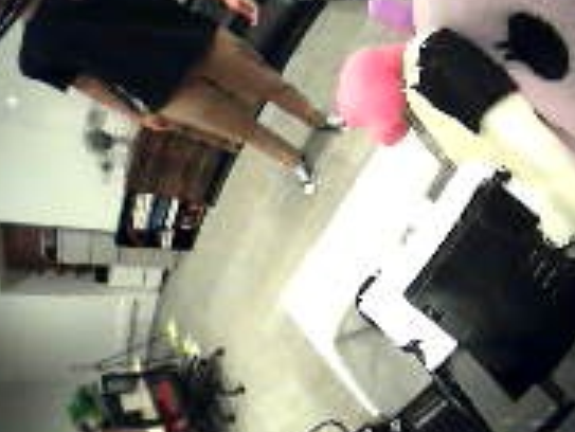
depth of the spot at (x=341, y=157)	1.31 m
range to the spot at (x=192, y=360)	2.14 m
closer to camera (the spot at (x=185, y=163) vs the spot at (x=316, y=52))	the spot at (x=316, y=52)
